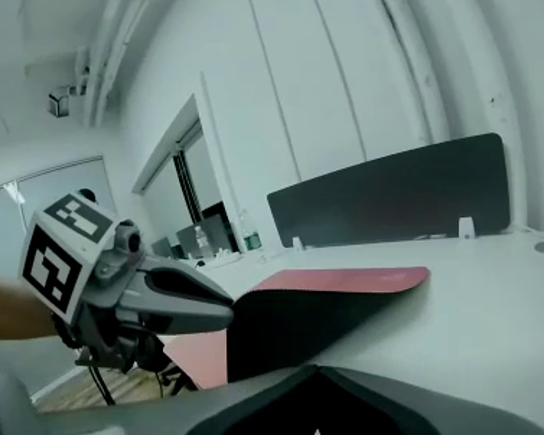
Measured from the camera, the spot at pixel x=461, y=370 is 0.13 m away.
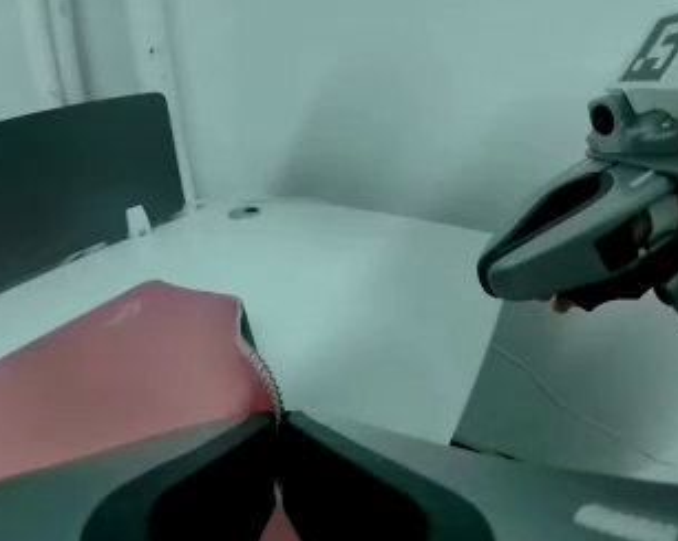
Measured from the camera, the spot at pixel x=409, y=78 is 0.54 m away.
